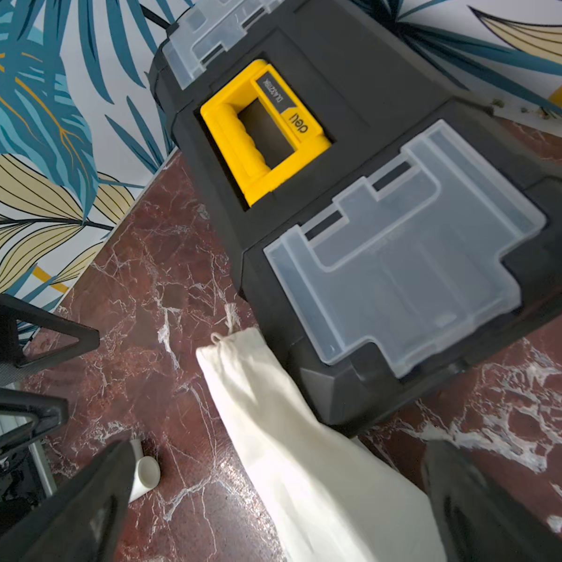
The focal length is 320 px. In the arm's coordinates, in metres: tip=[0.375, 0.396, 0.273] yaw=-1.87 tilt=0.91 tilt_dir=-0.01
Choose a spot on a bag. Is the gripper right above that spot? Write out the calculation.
Bag: pixel (303, 462)
Where the gripper would land: (338, 437)
Offset right in the picture: about -0.017 m
Offset up in the picture: about -0.010 m
Picture right, in the arm's axes = (cos(yaw), sin(yaw)) = (cos(-1.87), sin(-1.87)) = (-0.295, -0.956)
Picture up, in the arm's axes = (-sin(yaw), cos(yaw)) = (0.956, -0.295)
Move = offset right * picture right + offset up * picture up = -0.017 * (-0.295, -0.956) + (-0.010) * (0.956, -0.295) = (-0.005, 0.019) m
Target = tip + move = (0.375, 0.396) + (-0.005, 0.019) = (0.370, 0.415) m
Length of the move = sqrt((-0.005)^2 + 0.019^2) = 0.01965 m
Lined up (within 0.02 m)? 0.01965 < 0.02, so yes
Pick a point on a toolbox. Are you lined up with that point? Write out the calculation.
Toolbox: pixel (371, 122)
Where the gripper would land: (338, 437)
Offset right in the picture: about 0.039 m
Offset up in the picture: about 0.176 m
Picture right, in the arm's axes = (cos(yaw), sin(yaw)) = (cos(-1.87), sin(-1.87)) = (-0.295, -0.956)
Picture up, in the arm's axes = (-sin(yaw), cos(yaw)) = (0.956, -0.295)
Move = offset right * picture right + offset up * picture up = 0.039 * (-0.295, -0.956) + 0.176 * (0.956, -0.295) = (0.157, -0.089) m
Target = tip + move = (0.375, 0.396) + (0.157, -0.089) = (0.532, 0.307) m
Length of the move = sqrt(0.157^2 + (-0.089)^2) = 0.180 m
Lined up (within 0.02 m)? 0.180 >= 0.02, so no
